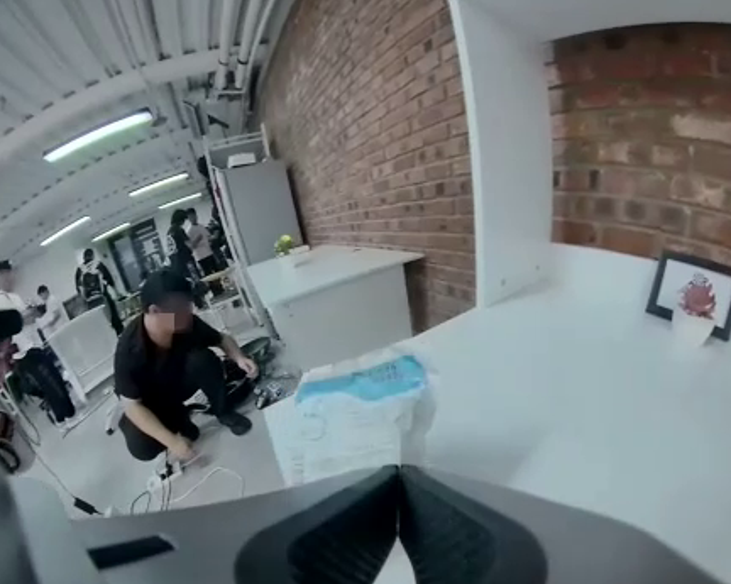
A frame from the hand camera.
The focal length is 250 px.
How far does point (598, 469) lie from the point of view of this shot?
approximately 0.12 m
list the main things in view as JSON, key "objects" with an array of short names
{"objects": ["black gripper fingers", "white table", "white and blue plastic packet", "framed picture", "small white pot with reddish plant", "white counter", "green potted plant", "grey cabinet", "brick wall", "ceiling lights", "crouching person in black", "people in background", "cables"]}
Please report the distance between the lens and the packet @ (344, 405).
approximately 0.13 m
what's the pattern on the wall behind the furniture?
It has a brick pattern in reddish-brown tones with visible mortar lines.
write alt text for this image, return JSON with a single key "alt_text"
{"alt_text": "Wide-angle gripper camera view of a white tabletop in a busy indoor workspace, with a person in black crouching over cables on the floor."}
